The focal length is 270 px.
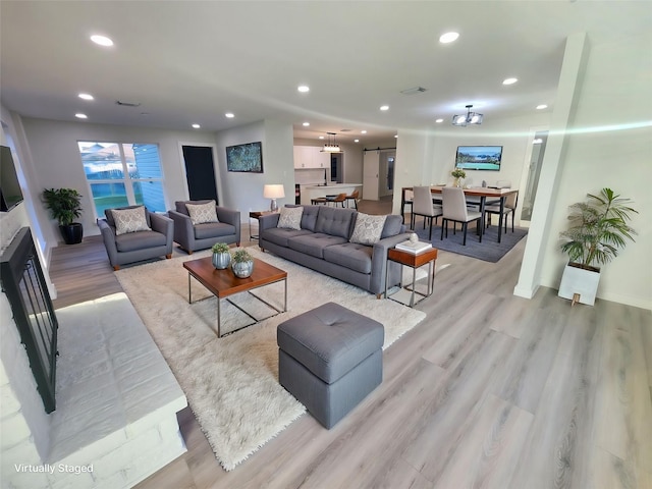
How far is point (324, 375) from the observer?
4.81 feet

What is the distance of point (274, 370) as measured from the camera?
1.95 metres

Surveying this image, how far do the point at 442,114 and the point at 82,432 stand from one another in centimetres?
676

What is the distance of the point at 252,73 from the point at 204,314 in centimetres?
273

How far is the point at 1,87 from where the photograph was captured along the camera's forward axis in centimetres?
335

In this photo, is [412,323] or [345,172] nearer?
[412,323]

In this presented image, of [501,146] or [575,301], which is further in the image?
[501,146]

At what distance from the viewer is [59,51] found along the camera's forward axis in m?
2.49

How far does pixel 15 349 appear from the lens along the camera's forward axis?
1136 mm

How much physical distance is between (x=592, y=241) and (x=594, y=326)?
84cm

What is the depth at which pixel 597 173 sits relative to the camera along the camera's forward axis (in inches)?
112

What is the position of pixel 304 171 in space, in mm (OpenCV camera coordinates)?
(-825, -2742, 10320)

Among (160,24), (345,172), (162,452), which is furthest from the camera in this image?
(345,172)

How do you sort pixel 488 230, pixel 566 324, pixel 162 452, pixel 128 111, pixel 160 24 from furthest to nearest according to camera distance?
pixel 488 230
pixel 128 111
pixel 566 324
pixel 160 24
pixel 162 452

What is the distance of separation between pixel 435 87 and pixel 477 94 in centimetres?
92

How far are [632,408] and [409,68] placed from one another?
3421mm

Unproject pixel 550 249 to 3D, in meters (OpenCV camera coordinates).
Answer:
(2.63, 0.05, 3.21)

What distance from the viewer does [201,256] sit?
14.5 feet

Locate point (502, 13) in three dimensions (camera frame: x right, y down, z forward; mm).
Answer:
(1313, -1715, 2037)

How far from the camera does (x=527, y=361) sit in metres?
2.07

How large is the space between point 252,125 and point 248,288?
5.12m

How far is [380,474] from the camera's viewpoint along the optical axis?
4.31 ft
